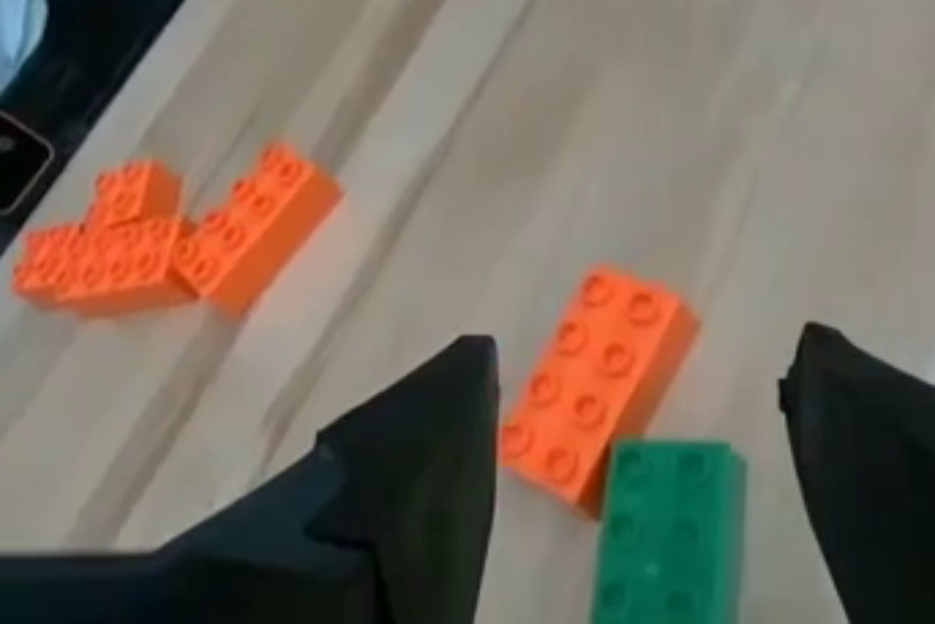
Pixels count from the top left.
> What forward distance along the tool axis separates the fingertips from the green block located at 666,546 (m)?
Still 0.075 meters.
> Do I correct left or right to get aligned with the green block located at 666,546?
Pretty sure it's right.
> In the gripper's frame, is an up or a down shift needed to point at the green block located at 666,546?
It's down.
